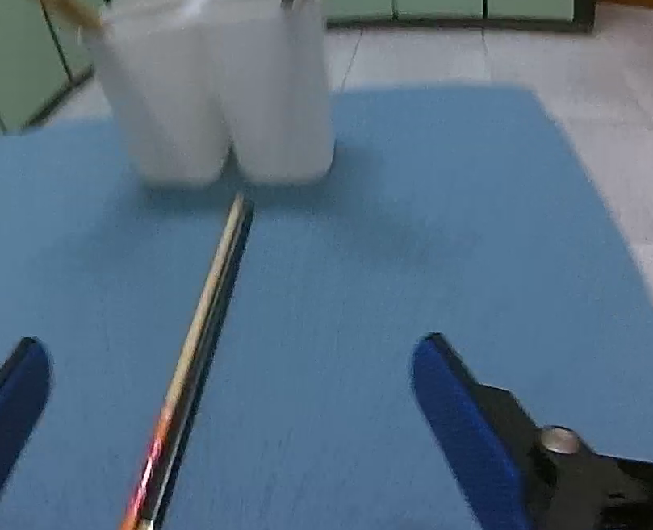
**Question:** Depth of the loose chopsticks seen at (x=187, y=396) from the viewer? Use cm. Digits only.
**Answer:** 21.2

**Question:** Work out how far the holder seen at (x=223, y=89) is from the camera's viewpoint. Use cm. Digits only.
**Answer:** 28.1

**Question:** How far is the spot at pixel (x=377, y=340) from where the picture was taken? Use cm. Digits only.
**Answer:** 23.3

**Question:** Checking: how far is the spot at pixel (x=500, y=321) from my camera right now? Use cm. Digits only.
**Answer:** 23.2

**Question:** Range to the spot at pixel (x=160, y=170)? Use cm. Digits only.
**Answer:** 32.6

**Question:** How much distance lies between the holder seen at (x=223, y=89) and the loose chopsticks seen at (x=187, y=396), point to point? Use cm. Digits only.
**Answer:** 17.9

